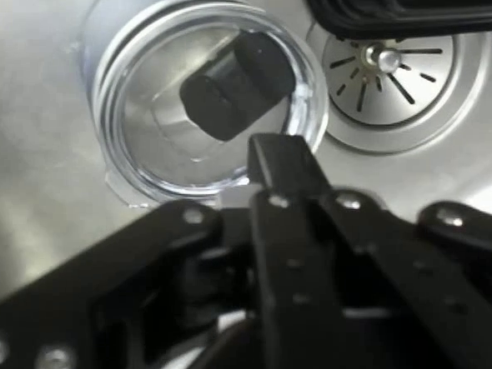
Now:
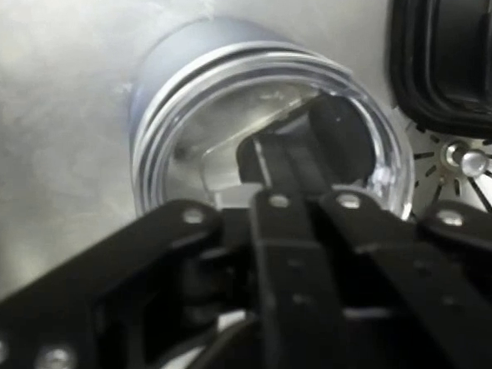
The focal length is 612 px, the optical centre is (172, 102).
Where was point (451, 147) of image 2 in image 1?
[369, 49]
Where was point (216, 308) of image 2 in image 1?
on the gripper
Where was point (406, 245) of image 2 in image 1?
on the gripper
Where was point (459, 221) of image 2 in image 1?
on the gripper
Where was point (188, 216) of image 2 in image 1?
on the gripper
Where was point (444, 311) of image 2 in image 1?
on the gripper
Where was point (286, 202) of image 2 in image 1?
on the gripper
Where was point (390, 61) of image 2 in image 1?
out of view
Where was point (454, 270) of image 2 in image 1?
on the gripper
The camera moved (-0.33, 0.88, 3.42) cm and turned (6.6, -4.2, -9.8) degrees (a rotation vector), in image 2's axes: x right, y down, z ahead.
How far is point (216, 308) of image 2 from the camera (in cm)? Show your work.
In image 1: it moves with the camera, so can't triangulate
Depth by eye ≈ 12.5 cm
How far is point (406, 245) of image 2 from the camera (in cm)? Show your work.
In image 1: it moves with the camera, so can't triangulate
Depth by eye ≈ 10.5 cm
